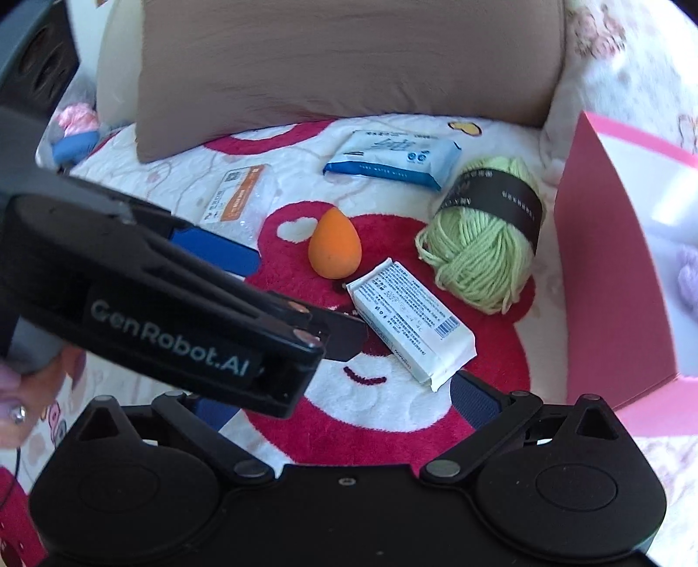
Depth to the spot at pixel (214, 211), please. I need it in cm. Answer: 28.0 cm.
The spot at pixel (190, 353) or the spot at pixel (287, 238): which one is farther away from the camera? Answer: The spot at pixel (287, 238).
Of the two, the spot at pixel (334, 97) and the spot at pixel (212, 391), which is closest to the camera? Answer: The spot at pixel (212, 391).
Quick one: depth of the spot at pixel (389, 220)? I need it in cm. Answer: 26.7 cm.
distance from camera to the spot at pixel (579, 159)? I need it in cm. Answer: 17.5 cm.
Could you tell me how far apart the spot at pixel (287, 238) and the spot at pixel (389, 220) really are? I need it in cm. Answer: 9.0 cm.
